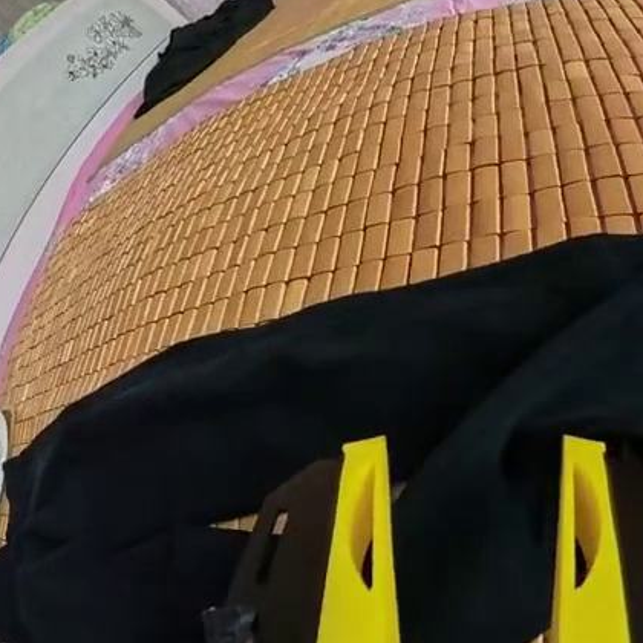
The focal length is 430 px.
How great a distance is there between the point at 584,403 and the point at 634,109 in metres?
0.266

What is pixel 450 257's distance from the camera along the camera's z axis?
0.924 feet

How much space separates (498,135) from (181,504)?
1.238ft

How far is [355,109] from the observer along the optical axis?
474mm

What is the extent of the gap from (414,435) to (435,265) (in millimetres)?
120

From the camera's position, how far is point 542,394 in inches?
6.95

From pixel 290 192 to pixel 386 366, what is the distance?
26.2 centimetres

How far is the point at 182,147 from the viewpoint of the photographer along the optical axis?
0.755m

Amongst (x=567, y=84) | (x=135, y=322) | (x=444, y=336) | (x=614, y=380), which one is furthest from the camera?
(x=135, y=322)

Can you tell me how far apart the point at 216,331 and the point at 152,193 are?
1.429ft

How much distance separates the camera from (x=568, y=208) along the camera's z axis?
0.819ft

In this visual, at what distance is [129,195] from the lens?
2.631ft

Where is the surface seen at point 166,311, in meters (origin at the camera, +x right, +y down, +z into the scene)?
(-0.166, -0.016, 0.468)

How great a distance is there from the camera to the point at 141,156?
3.008 feet

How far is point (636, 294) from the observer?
0.175 m

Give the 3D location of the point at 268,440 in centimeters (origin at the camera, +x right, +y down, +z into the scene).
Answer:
(-3.6, 7.4, 27.7)

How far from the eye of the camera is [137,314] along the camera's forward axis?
51.1cm

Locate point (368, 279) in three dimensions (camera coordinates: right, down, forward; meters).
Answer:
(0.032, -0.030, 0.315)

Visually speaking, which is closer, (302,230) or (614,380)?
(614,380)

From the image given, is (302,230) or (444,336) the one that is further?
(302,230)

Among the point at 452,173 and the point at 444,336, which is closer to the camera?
the point at 444,336

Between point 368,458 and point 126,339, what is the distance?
46.4cm

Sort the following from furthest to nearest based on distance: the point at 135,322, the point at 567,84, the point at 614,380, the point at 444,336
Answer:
the point at 135,322, the point at 567,84, the point at 444,336, the point at 614,380
